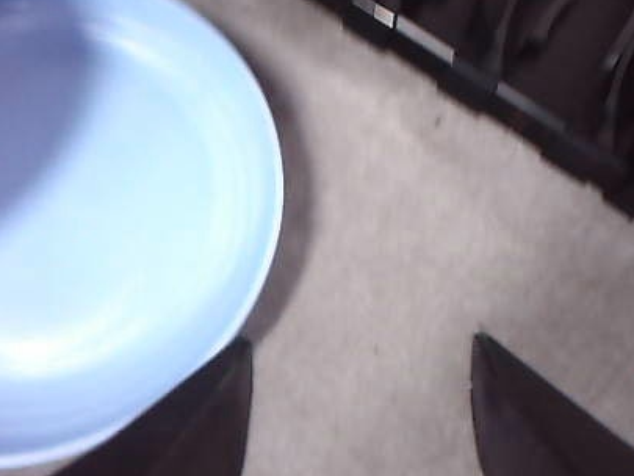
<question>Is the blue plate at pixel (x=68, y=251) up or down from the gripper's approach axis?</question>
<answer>down</answer>
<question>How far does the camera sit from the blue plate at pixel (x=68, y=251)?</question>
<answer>~289 millimetres</answer>
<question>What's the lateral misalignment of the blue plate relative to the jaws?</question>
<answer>left 120 millimetres</answer>
